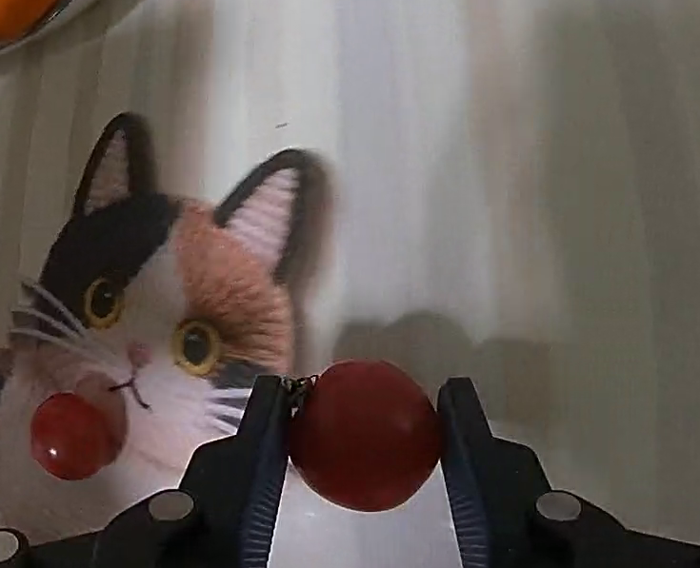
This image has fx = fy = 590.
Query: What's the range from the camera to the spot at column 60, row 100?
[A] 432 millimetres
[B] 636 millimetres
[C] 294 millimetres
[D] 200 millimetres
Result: [D]
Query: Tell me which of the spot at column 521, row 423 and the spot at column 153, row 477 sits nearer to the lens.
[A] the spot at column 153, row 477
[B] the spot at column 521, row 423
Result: [B]
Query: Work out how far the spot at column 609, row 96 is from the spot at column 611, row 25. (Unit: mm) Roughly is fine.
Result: 23 millimetres
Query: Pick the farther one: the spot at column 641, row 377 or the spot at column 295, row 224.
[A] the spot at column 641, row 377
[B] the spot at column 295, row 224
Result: [B]
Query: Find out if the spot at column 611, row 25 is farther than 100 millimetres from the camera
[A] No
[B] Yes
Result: [B]
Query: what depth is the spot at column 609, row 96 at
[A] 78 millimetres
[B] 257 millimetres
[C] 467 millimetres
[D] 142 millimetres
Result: [D]
